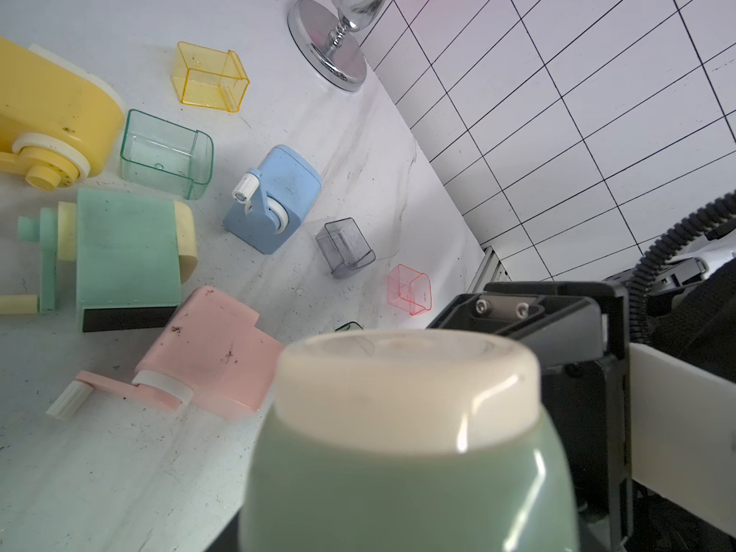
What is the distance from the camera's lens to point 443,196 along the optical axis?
2.187 ft

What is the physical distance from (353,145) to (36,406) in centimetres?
44.6

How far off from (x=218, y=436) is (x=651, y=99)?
0.71 m

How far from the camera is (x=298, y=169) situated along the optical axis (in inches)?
11.65

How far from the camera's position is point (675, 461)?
0.10m

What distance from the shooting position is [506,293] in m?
0.14

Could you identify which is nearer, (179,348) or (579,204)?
(179,348)

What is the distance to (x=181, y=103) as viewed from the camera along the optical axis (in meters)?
0.33

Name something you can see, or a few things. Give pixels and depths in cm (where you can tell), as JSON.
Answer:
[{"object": "yellow tray", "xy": [210, 76], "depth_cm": 32.5}, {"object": "yellow sharpener", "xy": [17, 111]}, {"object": "grey tray", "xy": [346, 245], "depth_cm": 41.3}, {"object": "clear green tray", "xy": [167, 153]}, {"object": "table", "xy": [77, 477], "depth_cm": 19.7}, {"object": "pale blue sharpener", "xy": [273, 198], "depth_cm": 26.9}]

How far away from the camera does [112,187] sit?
0.26 meters

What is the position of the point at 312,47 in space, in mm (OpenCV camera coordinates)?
(-84, -333, 492)

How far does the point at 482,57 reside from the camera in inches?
22.27

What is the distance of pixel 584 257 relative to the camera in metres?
0.60

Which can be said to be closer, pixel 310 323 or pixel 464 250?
pixel 310 323

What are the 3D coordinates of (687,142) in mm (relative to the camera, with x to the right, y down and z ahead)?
(510, -201, 455)

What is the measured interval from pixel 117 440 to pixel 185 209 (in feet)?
0.49

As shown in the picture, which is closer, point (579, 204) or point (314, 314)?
point (314, 314)

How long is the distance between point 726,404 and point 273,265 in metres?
0.33
